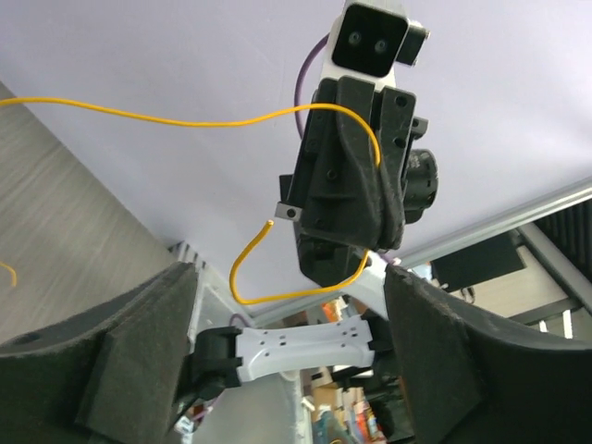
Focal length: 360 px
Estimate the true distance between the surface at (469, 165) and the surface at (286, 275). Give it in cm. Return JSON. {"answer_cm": 47}
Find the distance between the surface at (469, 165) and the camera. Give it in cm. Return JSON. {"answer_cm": 73}
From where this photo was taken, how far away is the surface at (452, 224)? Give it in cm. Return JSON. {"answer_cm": 82}
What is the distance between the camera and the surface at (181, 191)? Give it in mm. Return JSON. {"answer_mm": 722}
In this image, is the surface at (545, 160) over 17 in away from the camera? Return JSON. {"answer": true}
